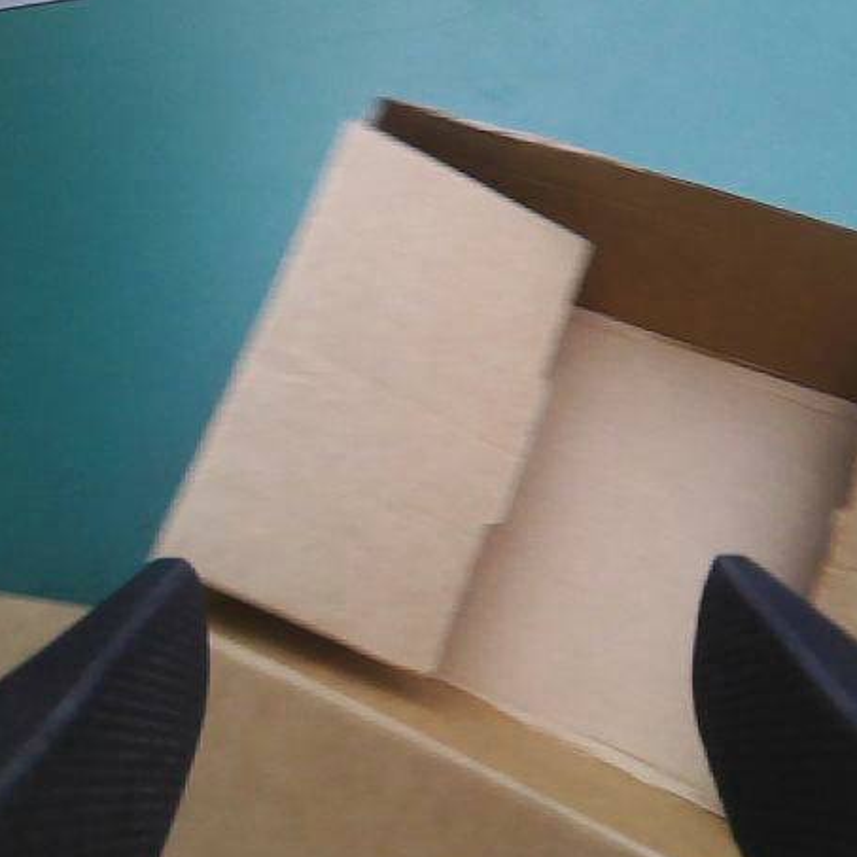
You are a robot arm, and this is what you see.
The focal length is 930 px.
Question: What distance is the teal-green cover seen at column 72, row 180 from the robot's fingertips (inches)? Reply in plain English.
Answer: My estimate: 17.2 inches.

